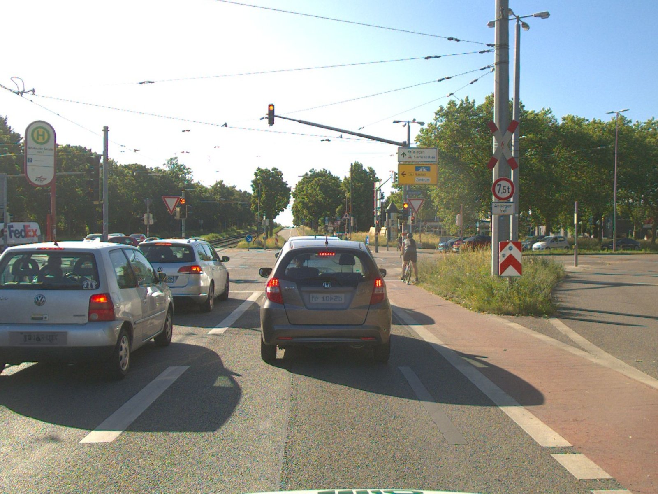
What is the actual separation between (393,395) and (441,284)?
524 inches

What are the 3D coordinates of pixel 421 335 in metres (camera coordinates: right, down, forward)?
(1.52, 1.39, 10.93)

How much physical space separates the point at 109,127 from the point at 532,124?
69.9m

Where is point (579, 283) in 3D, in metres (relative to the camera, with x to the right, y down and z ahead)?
(9.00, 1.25, 23.80)

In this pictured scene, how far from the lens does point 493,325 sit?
12.3m

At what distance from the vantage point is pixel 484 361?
857cm

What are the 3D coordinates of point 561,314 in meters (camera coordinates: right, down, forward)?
(5.04, 1.40, 14.39)

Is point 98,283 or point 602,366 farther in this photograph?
point 602,366

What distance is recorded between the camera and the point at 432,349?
31.0 ft

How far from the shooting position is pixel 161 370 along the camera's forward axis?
7.82 metres

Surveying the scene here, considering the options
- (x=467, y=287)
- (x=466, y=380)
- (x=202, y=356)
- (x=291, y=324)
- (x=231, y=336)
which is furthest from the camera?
(x=467, y=287)

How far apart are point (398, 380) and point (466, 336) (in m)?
3.78

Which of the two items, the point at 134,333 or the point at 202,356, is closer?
the point at 134,333

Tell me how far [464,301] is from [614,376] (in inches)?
348

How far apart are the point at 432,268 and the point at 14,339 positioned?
17.0 m

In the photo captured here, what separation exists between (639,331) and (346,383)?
7118 millimetres

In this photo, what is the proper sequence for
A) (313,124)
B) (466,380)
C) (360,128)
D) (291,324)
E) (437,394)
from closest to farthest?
(437,394)
(466,380)
(291,324)
(360,128)
(313,124)

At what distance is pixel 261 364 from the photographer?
8.29m

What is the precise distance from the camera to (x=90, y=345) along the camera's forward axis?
271 inches

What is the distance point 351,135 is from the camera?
1213 inches

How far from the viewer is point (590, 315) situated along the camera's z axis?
46.7ft

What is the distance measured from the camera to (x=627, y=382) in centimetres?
737

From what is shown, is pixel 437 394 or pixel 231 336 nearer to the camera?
pixel 437 394
